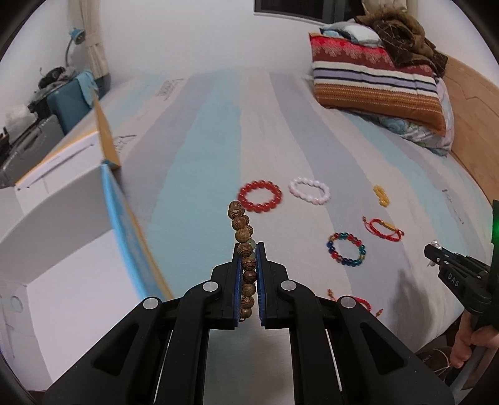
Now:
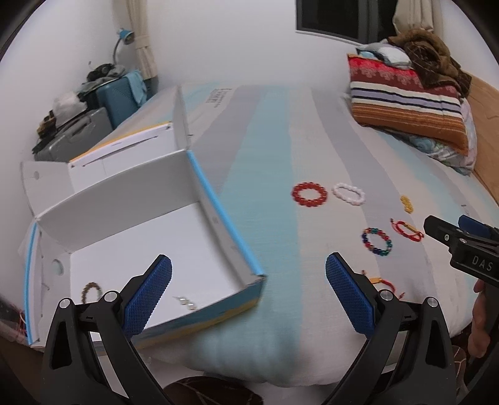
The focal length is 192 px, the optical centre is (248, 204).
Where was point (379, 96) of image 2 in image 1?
[344, 75]
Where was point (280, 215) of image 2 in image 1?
[222, 228]
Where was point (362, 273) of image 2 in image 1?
[328, 294]
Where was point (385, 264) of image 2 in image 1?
[357, 276]
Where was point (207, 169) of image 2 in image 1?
[144, 176]
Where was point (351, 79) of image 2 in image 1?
[314, 59]
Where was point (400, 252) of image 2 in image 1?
[375, 258]
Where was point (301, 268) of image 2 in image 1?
hidden
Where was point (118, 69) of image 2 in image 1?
[69, 71]
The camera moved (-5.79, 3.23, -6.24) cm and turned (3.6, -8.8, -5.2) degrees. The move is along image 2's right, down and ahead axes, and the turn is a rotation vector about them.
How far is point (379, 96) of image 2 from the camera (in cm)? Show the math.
In image 1: (344, 75)
Lens distortion: too large to triangulate
Estimated depth ≈ 63.0 cm
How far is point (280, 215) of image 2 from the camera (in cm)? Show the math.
In image 1: (222, 228)
Lens distortion: small
Without the rotation = (222, 228) rotated by (-3.6, 8.8, 5.2) degrees = (249, 239)
Shift in x = 249 - 280 = -31 px
Pixels from centre = 249 - 248 = 1 px
Depth = (focal length · move right - pixels from centre · move ahead) / shift = (192 · (-5.79) - 1 · (-6.24)) / (-31) = (-1111.68 - (-6.24)) / (-31) = -1105.44 / (-31) = 35.7 cm
